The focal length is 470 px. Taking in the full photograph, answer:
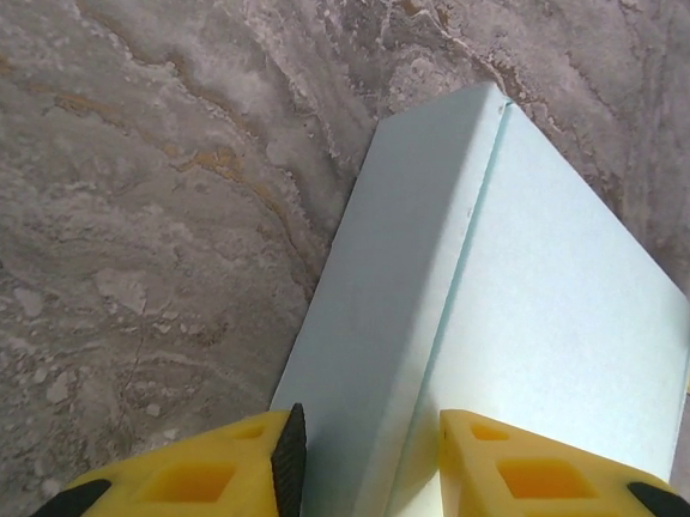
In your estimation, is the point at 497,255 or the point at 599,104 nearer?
the point at 497,255

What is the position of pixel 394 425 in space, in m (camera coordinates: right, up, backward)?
(0.009, -0.030, -0.085)

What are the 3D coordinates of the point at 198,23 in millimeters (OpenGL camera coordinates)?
(-32, 51, -102)

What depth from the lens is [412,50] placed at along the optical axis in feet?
0.463

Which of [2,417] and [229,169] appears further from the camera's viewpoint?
[229,169]

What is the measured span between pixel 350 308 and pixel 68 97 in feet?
0.226

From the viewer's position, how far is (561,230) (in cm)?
11.7

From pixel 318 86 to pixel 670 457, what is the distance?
6.97 inches

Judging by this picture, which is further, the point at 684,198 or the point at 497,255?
the point at 684,198

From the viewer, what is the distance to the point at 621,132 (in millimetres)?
234

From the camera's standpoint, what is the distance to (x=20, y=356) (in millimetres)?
84

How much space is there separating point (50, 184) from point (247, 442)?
0.191ft

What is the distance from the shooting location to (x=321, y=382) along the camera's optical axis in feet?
0.335

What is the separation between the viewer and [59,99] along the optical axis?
0.284 feet

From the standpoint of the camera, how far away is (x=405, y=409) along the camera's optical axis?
86 millimetres

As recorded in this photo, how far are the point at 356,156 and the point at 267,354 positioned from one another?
0.189 feet

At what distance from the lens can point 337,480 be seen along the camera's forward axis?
3.42 inches

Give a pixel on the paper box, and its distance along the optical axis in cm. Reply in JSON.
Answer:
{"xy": [533, 318], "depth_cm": 11.1}
